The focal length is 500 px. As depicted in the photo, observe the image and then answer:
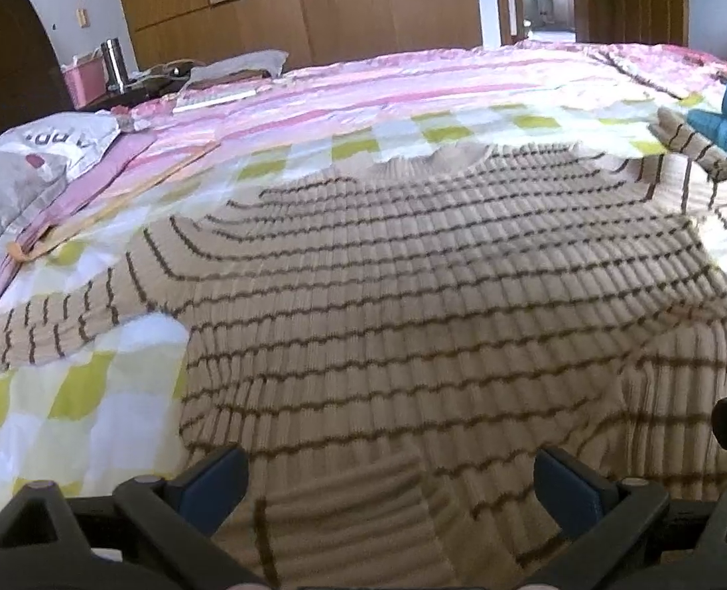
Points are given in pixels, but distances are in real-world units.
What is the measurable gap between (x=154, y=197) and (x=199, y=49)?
1.893 metres

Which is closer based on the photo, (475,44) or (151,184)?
(151,184)

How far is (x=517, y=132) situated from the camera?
53.3 centimetres

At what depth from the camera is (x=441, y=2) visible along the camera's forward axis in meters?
2.054

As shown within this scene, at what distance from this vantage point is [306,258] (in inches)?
14.39

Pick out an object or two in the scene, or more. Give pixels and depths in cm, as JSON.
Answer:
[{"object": "bed", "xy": [56, 393], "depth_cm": 30.0}]

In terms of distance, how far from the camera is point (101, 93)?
4.630 feet

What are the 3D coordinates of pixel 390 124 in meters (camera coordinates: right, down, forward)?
(0.034, -0.234, 0.651)

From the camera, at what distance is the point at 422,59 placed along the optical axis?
113.1 centimetres

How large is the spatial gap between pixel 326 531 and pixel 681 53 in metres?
1.550

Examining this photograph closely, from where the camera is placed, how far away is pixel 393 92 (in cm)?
85.2

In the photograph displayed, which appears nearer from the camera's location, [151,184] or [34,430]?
[34,430]

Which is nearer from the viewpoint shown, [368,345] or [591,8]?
[368,345]

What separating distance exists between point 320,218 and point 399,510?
27.9 centimetres

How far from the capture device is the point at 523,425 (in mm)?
215

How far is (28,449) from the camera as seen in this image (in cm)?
26.0

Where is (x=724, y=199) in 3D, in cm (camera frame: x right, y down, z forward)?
(30.3, -8.9, 33.4)

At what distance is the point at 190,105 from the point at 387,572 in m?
1.192
